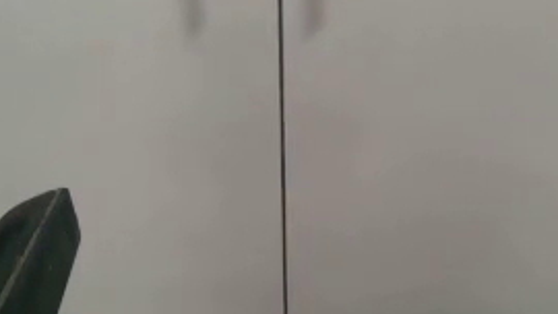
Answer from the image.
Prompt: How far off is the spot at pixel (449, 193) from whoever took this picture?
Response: 55.1 cm

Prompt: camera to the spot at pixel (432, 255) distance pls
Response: 59.3 cm

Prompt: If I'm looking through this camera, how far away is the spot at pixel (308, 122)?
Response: 51.2 cm

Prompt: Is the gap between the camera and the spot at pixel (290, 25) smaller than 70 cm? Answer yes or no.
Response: yes

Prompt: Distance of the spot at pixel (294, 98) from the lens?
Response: 50.0 cm

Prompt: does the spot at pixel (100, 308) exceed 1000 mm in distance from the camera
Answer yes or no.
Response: no

